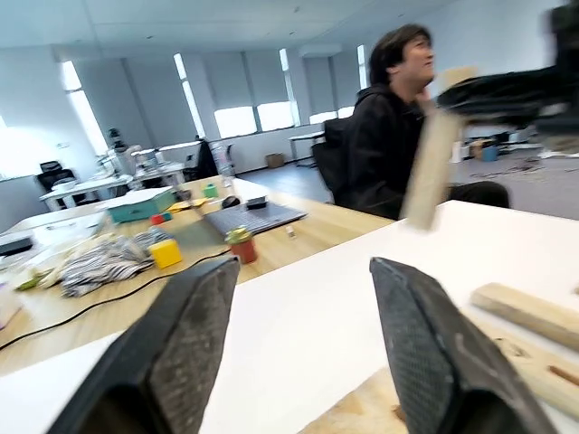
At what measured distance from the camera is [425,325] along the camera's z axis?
6.1cm

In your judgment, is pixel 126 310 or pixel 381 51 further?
pixel 381 51

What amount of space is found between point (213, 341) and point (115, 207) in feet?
3.76

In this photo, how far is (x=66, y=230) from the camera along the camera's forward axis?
100.3 centimetres

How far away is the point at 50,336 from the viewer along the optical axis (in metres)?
0.43

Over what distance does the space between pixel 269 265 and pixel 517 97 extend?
43.8 centimetres

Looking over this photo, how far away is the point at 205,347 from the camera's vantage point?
0.233 feet

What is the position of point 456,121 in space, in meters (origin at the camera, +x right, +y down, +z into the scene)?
(0.119, -0.087, 0.206)

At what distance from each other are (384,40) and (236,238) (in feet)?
2.93

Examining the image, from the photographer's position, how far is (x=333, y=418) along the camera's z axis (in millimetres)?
206

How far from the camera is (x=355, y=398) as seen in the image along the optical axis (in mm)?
217

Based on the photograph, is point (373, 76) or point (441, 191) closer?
point (441, 191)

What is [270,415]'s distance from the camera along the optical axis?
0.24 metres

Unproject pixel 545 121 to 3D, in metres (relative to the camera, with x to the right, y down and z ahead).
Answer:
(0.152, -0.071, 0.166)

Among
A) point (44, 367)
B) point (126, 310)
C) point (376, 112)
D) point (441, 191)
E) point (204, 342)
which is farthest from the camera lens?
point (376, 112)

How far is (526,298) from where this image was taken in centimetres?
29.5

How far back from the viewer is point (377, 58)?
954 mm

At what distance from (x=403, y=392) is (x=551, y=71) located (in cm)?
20.7

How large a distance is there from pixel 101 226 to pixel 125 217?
0.272 ft

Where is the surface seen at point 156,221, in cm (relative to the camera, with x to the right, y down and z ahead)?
(-49.2, -5.8, 95.3)

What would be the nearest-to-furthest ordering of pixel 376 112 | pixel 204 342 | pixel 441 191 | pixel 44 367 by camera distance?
pixel 204 342, pixel 441 191, pixel 44 367, pixel 376 112

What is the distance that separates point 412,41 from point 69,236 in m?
1.31

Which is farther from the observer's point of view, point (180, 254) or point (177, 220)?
point (177, 220)
